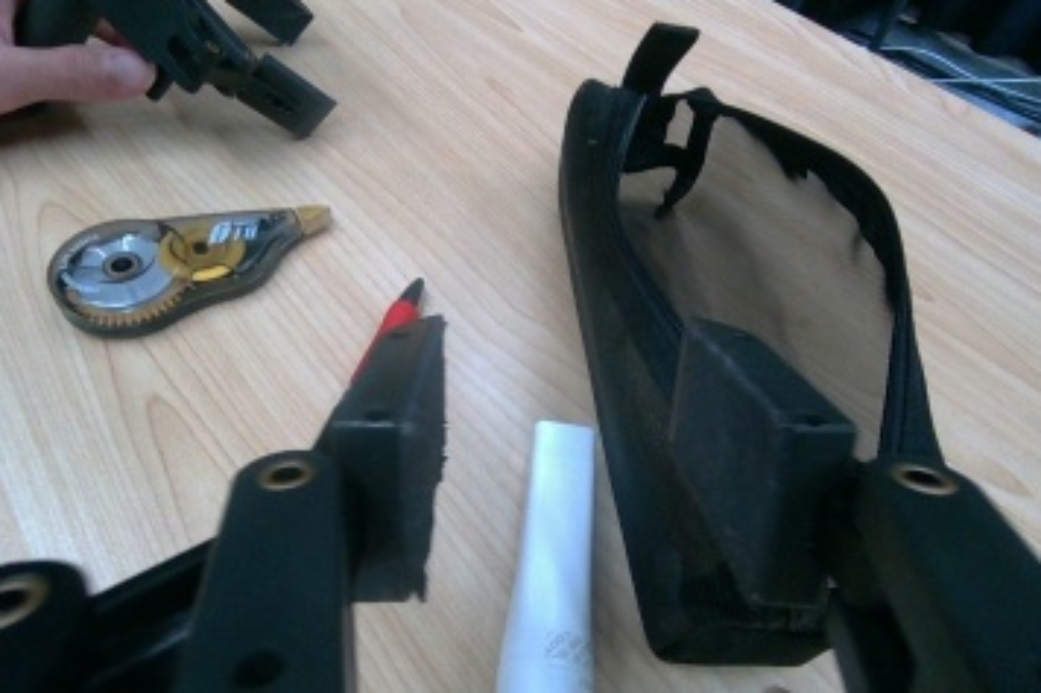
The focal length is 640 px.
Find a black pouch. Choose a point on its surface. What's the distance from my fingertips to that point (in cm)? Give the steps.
Where the fingertips would meet: pixel (548, 390), depth ≈ 11.2 cm
Black pouch: pixel (735, 235), depth ≈ 29.2 cm
Forward = object depth - fingertip depth = 29.2 - 11.2 = 18.0 cm
Right of the fingertips ≈ 10.1 cm
Down from the fingertips ≈ -5.8 cm
Total distance = sqrt(forward^2 + right^2 + down^2) = sqrt(18.0^2 + 10.1^2 + (-5.8)^2) = 21.4 cm
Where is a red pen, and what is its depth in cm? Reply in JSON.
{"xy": [410, 296], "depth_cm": 24.0}
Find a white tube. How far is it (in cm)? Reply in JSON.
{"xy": [545, 656], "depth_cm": 16.1}
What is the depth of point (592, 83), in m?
0.241
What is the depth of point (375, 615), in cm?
17.7
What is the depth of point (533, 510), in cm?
19.1
